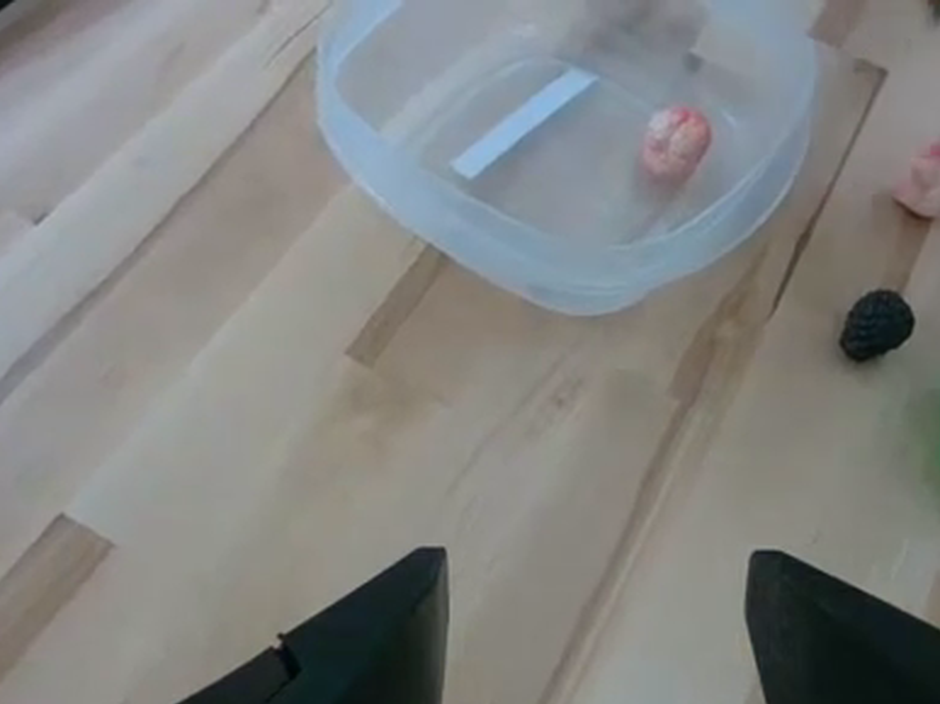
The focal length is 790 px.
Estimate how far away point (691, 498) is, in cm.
26.8
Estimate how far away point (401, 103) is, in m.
0.332
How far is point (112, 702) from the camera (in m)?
0.227
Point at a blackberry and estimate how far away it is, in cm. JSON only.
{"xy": [880, 319], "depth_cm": 28.5}
